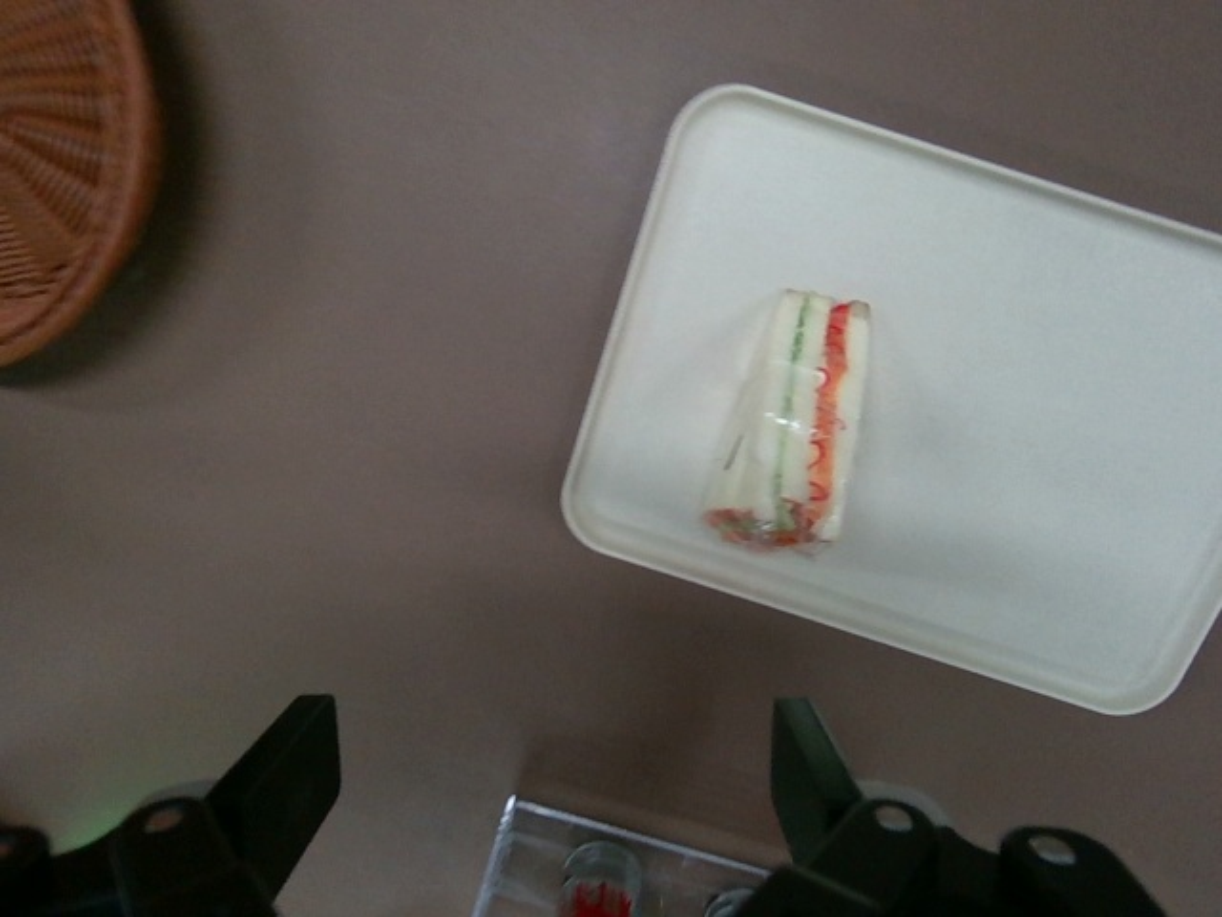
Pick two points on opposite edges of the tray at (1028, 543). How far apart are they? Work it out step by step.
Physical size ≈ 26.5 cm
Edge pixels: (861, 635), (1008, 171)
Size in the image = sqrt((1008 - 861)^2 + (635 - 171)^2) = 487 px
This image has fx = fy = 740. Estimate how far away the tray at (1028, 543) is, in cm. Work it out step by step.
Depth = focal length * physical size / size in the image = 740 * 26.5 / 487 = 40.3 cm
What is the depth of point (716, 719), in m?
0.464
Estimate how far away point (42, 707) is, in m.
0.511
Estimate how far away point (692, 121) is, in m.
0.386
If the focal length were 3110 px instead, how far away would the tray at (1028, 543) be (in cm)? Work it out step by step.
Depth = focal length * physical size / size in the image = 3110 * 26.5 / 487 = 169.2 cm
